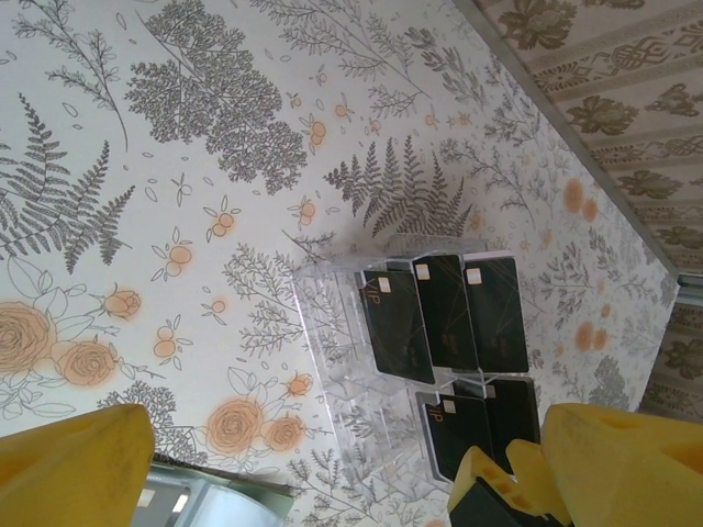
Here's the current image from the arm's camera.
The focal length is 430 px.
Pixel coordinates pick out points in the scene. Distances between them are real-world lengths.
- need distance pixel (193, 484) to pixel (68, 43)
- approximately 0.279 meters
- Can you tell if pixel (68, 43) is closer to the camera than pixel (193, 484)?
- yes
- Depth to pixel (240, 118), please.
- approximately 0.285 meters
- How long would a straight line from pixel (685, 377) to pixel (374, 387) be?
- approximately 0.600 meters
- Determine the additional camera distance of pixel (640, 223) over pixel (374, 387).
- approximately 0.246 meters
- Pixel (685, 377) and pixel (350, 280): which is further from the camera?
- pixel (685, 377)
